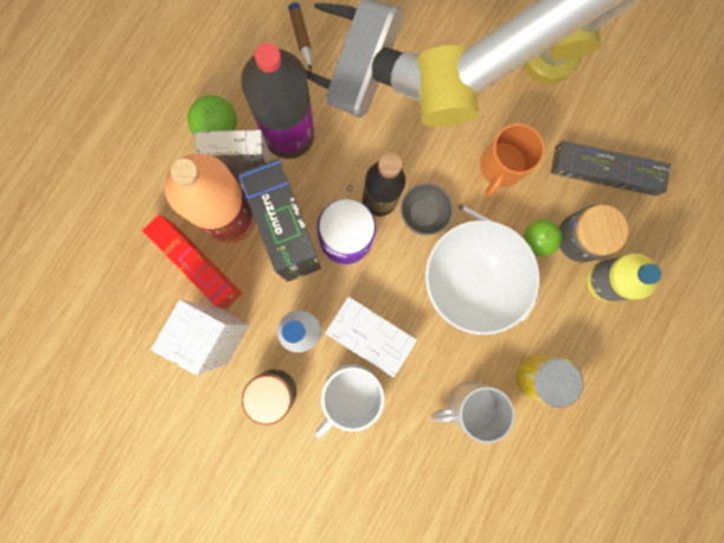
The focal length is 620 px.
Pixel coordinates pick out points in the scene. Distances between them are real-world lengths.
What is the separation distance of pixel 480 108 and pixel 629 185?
0.28 meters

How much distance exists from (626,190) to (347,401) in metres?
0.59

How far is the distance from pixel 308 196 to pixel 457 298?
30.3cm

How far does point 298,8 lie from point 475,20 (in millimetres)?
337

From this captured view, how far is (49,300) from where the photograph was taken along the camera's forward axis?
102.1cm

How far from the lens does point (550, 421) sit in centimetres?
103.1

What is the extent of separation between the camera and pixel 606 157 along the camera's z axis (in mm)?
1035

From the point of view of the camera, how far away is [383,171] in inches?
32.38

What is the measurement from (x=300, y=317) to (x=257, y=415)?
6.51 inches

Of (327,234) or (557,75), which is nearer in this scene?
(327,234)

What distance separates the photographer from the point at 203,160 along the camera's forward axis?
786 millimetres

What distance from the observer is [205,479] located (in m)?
1.00

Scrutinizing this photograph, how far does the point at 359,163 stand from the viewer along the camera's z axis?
41.65 inches

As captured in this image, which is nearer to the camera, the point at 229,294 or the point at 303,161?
the point at 229,294

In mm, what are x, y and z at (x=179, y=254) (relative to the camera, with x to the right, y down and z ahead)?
(-276, -26, 944)

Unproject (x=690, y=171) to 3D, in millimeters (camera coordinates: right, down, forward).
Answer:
(565, -172, 1076)

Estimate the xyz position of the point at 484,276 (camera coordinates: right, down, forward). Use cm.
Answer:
(20.4, 0.9, 104.4)

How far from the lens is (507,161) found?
106.2 cm

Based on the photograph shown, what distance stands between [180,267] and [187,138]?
0.25m

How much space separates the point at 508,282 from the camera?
40.65 inches
